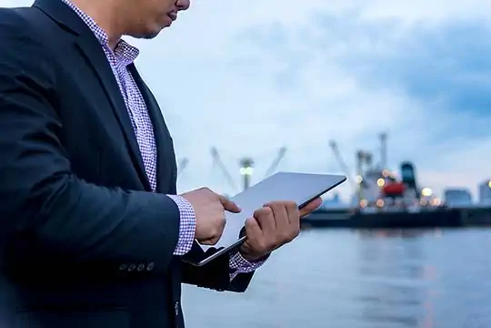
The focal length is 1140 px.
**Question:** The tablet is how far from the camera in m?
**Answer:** 1.51

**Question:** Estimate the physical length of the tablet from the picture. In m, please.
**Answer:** 0.23

